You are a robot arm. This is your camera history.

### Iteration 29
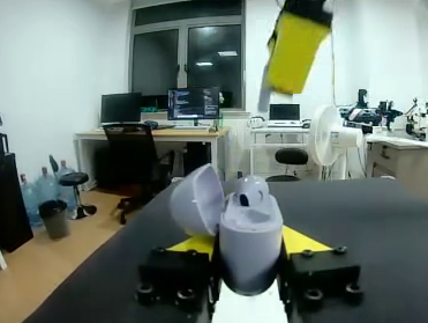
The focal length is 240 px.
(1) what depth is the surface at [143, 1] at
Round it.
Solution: 9 feet

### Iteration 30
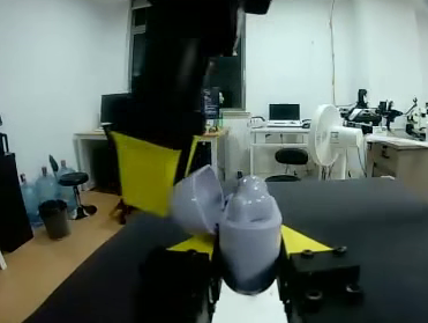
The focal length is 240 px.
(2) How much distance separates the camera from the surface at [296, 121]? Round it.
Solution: 8 feet
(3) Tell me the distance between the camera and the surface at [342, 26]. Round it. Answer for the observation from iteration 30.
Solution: 7 feet
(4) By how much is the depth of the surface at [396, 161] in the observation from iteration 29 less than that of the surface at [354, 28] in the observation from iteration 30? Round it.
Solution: 3 feet
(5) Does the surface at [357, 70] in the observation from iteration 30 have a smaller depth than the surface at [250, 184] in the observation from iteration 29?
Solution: no
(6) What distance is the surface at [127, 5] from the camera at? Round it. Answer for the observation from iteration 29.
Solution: 10 feet
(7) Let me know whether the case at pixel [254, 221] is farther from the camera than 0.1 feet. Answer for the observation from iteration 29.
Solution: yes
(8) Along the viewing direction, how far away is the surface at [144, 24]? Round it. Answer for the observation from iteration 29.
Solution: 10 feet
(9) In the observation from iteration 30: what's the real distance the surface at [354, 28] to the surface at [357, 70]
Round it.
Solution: 2 feet
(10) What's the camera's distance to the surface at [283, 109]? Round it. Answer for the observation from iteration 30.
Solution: 8 feet
